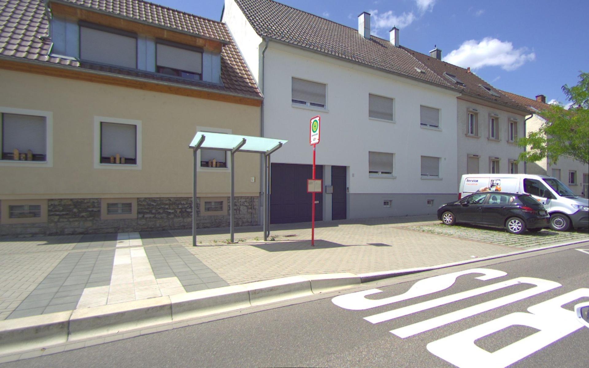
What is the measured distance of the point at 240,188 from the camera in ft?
39.1

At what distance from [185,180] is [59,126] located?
12.8 feet

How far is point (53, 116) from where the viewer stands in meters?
9.00

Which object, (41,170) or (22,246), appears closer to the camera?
(22,246)

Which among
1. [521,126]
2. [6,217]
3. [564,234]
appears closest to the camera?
[6,217]

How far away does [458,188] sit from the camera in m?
15.6

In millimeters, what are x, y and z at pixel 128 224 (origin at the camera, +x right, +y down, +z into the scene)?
(-5603, 1213, 10039)

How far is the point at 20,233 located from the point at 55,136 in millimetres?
2866

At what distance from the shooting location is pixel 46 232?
8.95 meters

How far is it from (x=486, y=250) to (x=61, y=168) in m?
12.3

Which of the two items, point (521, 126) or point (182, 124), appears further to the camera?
point (521, 126)

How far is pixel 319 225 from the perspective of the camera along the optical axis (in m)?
12.7

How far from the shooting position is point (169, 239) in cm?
930

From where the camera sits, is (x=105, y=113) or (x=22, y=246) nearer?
(x=22, y=246)

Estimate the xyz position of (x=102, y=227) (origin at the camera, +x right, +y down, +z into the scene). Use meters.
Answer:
(-6.22, 1.27, 9.68)

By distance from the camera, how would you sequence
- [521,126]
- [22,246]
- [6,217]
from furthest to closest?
[521,126] > [6,217] > [22,246]

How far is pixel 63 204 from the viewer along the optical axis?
362 inches

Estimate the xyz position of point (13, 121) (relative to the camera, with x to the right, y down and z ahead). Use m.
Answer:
(-8.20, -1.80, 8.74)

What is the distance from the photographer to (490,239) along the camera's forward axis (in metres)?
9.69

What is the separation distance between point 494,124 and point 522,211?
1386 cm

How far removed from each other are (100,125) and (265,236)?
6.34m

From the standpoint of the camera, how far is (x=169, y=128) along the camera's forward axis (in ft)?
34.8

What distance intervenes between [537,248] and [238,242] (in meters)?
8.34
